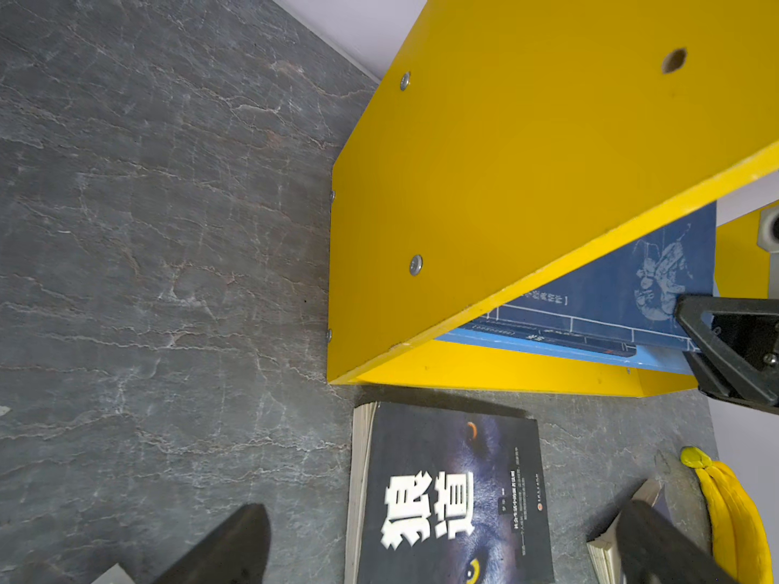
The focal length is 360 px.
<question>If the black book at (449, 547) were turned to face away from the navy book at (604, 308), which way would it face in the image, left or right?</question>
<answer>left</answer>
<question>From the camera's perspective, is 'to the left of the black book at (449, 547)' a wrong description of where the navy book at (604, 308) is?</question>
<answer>yes</answer>
